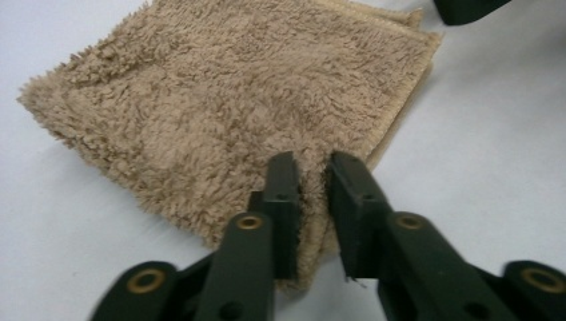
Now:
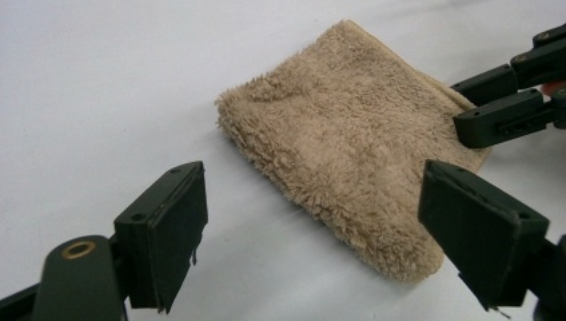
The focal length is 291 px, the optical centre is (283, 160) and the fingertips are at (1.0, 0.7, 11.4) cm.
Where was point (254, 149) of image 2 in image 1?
[87, 155]
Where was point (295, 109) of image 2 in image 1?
[145, 85]
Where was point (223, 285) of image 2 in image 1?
out of view
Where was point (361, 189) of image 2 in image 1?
[230, 183]
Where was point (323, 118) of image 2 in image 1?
[185, 90]
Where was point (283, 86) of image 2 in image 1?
[121, 57]
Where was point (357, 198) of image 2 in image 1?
[225, 197]
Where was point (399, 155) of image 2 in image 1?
[283, 116]
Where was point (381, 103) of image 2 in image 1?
[265, 46]
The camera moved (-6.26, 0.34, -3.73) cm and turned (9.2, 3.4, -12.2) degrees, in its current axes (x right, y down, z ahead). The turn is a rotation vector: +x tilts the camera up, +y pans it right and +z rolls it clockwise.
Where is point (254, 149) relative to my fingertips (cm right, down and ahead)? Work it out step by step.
In image 1: (87, 155)
Lens distortion: small
Without the rotation = (87, 155) rotated by (-9.2, -3.4, 12.2) degrees = (62, 157)
Shift in x = 62 - 254 = -192 px
Pixels from centre = 62 - 283 = -221 px
Depth = (focal length · move right - pixels from centre · move ahead) / shift = (291 · (-6.26) - (-221) · (-3.73)) / (-192) = (-1821.66 - 824.33) / (-192) = -2645.99 / (-192) = 13.8 cm
Right of the camera = (x - centre x) · depth / focal length = (254 - 283) · 13.8 / 291 = -1.4 cm
Down from the camera = (y - centre y) · depth / focal length = (149 - 160) · 13.8 / 291 = -0.5 cm
Offset = (right, down, depth) - fingertips = (-1.4, -0.5, 13.8) - (1.0, 0.7, 11.4) = (-2.4, -1.2, 2.4) cm
If I closed now, would that point be between the fingertips? no
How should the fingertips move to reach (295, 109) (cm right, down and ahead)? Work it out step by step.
In image 1: (145, 85)
Lens distortion: small
Without the rotation = (145, 85) rotated by (-9.2, -3.4, 12.2) degrees = (143, 103)
Shift in x = 143 - 295 = -152 px
Pixels from centre = 143 - 283 = -140 px
Depth = (focal length · move right - pixels from centre · move ahead) / shift = (291 · (-6.26) - (-140) · (-3.73)) / (-152) = (-1821.66 - 522.2) / (-152) = -2343.86 / (-152) = 15.4 cm
Right of the camera = (x - centre x) · depth / focal length = (295 - 283) · 15.4 / 291 = 0.6 cm
Down from the camera = (y - centre y) · depth / focal length = (109 - 160) · 15.4 / 291 = -2.7 cm
Offset = (right, down, depth) - fingertips = (0.6, -2.7, 15.4) - (1.0, 0.7, 11.4) = (-0.4, -3.4, 4.0) cm
If I closed now, would that point be between the fingertips? no
